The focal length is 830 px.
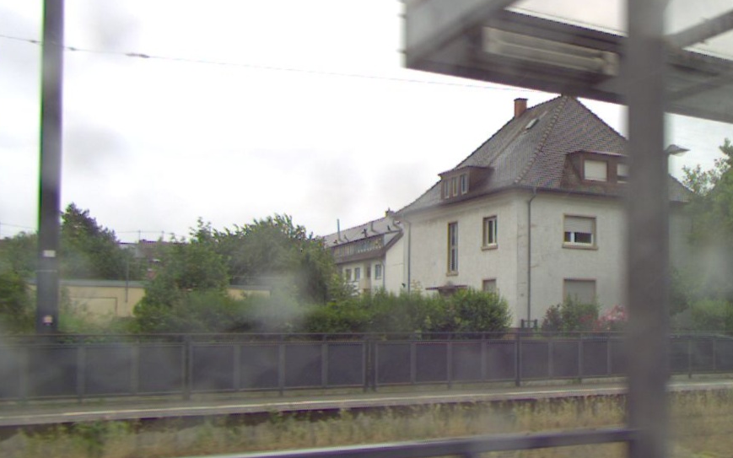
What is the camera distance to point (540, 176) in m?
36.8

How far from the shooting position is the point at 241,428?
33.5 ft

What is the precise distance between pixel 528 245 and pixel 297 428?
27.6 metres

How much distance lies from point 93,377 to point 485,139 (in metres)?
36.1

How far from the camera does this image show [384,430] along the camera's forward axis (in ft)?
33.6

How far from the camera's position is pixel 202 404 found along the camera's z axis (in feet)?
33.6

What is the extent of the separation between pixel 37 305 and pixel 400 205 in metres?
30.5

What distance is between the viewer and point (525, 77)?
12.7 feet

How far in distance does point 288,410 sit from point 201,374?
8.36ft

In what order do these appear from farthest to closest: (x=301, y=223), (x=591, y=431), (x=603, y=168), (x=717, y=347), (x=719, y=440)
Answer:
(x=301, y=223)
(x=603, y=168)
(x=717, y=347)
(x=591, y=431)
(x=719, y=440)

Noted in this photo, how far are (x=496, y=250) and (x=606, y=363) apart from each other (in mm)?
22141

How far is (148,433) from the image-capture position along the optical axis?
990cm

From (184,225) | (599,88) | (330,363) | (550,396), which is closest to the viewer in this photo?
(599,88)

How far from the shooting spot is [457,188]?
41231mm

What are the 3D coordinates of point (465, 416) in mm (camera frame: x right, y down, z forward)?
(1403, 2523, 11454)

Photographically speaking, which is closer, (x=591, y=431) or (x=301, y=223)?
(x=591, y=431)

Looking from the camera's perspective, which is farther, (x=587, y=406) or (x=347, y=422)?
(x=587, y=406)

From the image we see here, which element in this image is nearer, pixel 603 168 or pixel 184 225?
pixel 184 225

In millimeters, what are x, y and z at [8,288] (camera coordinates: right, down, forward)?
(-8153, 1361, 20277)

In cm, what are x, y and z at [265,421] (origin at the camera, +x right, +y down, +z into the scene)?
(-123, 231, 1045)

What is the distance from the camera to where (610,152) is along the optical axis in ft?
128

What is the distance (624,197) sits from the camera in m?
38.8

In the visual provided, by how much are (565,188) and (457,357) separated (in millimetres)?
24358
